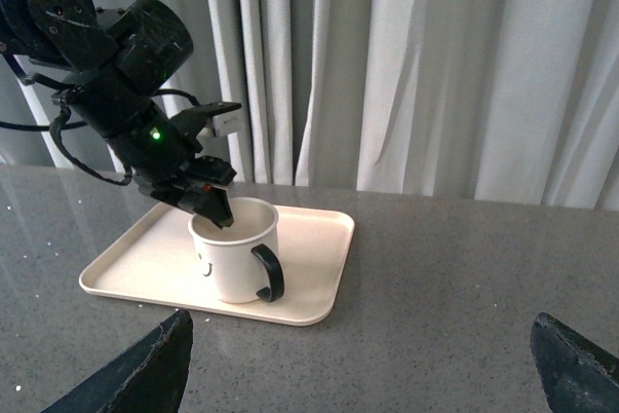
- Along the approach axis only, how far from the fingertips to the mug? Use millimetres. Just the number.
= 263
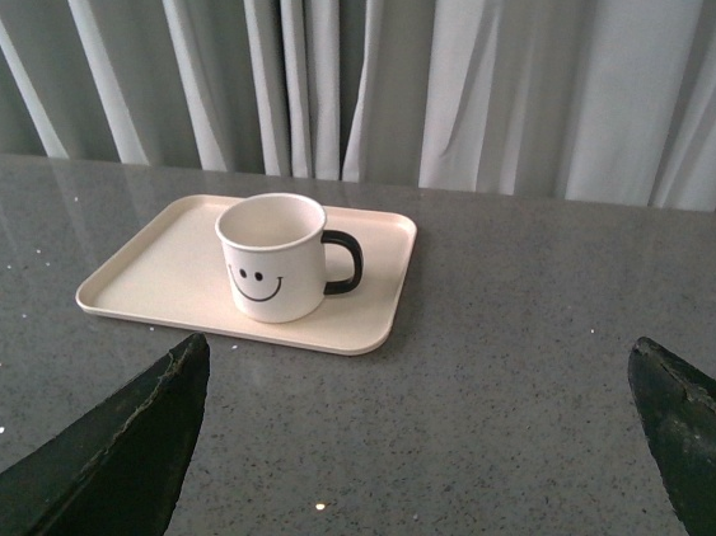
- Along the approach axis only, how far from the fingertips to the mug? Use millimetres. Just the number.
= 263
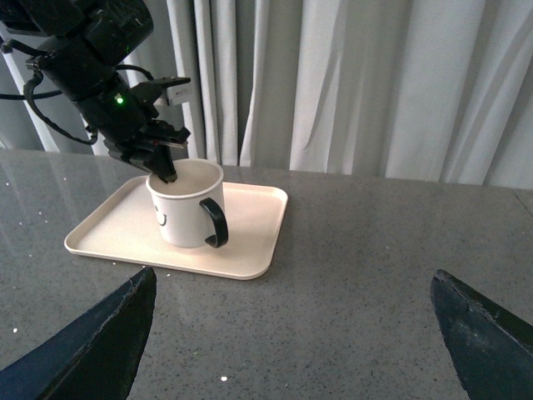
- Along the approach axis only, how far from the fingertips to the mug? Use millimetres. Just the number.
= 260
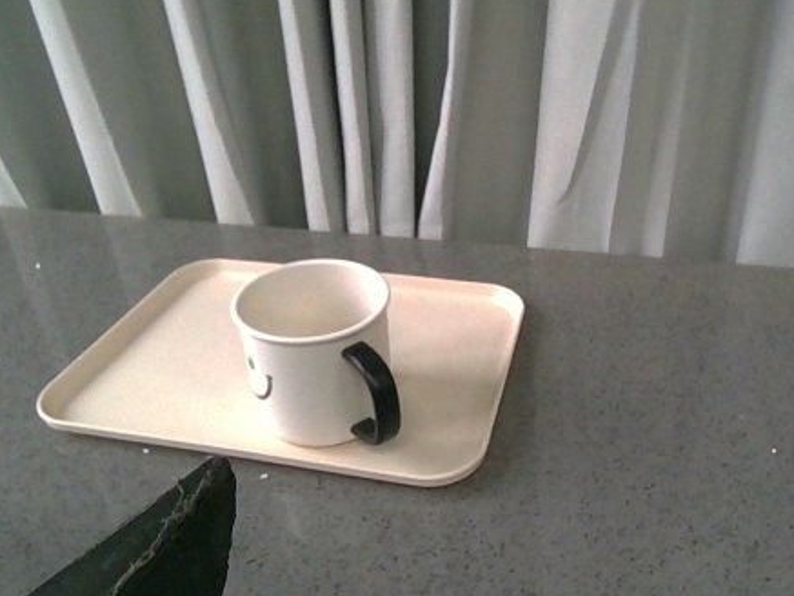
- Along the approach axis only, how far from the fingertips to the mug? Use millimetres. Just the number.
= 346
